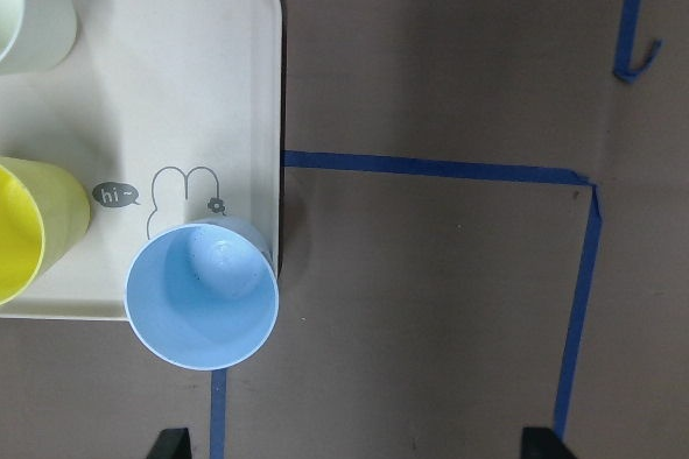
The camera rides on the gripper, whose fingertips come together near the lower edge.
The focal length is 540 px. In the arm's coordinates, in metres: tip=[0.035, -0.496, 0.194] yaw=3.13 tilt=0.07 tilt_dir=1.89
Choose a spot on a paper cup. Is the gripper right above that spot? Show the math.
Paper cup: at (16, 213)
Spot straight below the gripper: (332, 277)
Offset right in the image ≈ -0.193 m
Offset up in the image ≈ 0.051 m
Image right, in the arm's axes = (cos(yaw), sin(yaw)) = (cos(3.13), sin(3.13)) = (-1.000, 0.012)
Image up, in the arm's axes = (-sin(yaw), cos(yaw)) = (-0.012, -1.000)
Move = offset right * image right + offset up * image up = -0.193 * (-1.000, 0.012) + 0.051 * (-0.012, -1.000) = (0.192, -0.053) m
Target = tip + move = (0.035, -0.496) + (0.192, -0.053) = (0.227, -0.549) m
Length of the move = sqrt(0.192^2 + (-0.053)^2) = 0.199 m
Lined up (within 0.02 m)? 0.199 >= 0.02, so no
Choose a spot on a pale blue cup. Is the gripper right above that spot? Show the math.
Pale blue cup: at (203, 295)
Spot straight below the gripper: (332, 277)
Offset right in the image ≈ -0.083 m
Offset up in the image ≈ -0.006 m
Image right, in the arm's axes = (cos(yaw), sin(yaw)) = (cos(3.13), sin(3.13)) = (-1.000, 0.012)
Image up, in the arm's axes = (-sin(yaw), cos(yaw)) = (-0.012, -1.000)
Move = offset right * image right + offset up * image up = -0.083 * (-1.000, 0.012) + (-0.006) * (-0.012, -1.000) = (0.083, 0.005) m
Target = tip + move = (0.035, -0.496) + (0.083, 0.005) = (0.118, -0.491) m
Length of the move = sqrt(0.083^2 + 0.005^2) = 0.083 m
Lined up (within 0.02 m)? 0.083 >= 0.02, so no
